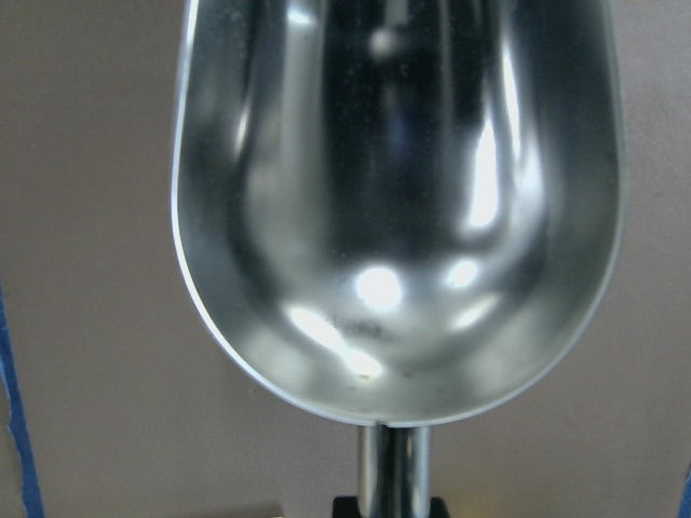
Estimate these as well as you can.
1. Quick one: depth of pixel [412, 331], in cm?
14.6 cm
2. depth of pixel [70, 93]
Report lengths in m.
0.222 m
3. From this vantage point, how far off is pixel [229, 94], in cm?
14.5 cm
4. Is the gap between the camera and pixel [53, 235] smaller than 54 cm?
yes
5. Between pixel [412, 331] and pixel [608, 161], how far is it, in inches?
3.0 in
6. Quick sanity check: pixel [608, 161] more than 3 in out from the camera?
yes
